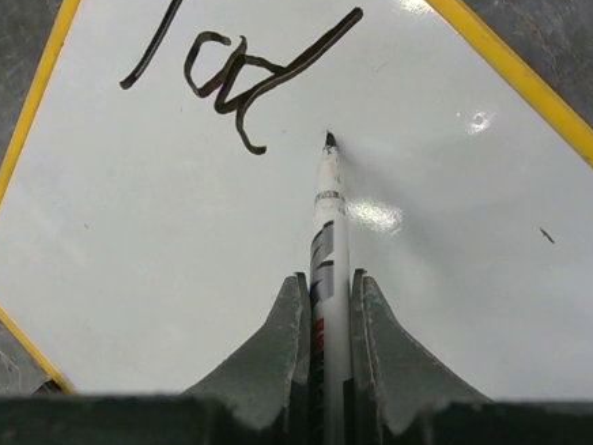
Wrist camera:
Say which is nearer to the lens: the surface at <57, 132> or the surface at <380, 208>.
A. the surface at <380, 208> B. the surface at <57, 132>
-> A.
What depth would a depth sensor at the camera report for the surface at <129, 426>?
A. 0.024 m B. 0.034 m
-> B.
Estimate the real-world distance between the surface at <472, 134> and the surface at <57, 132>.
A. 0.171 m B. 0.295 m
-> A.
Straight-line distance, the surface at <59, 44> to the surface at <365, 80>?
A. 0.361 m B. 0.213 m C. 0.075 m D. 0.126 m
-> D.
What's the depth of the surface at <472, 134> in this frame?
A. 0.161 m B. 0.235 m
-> A.
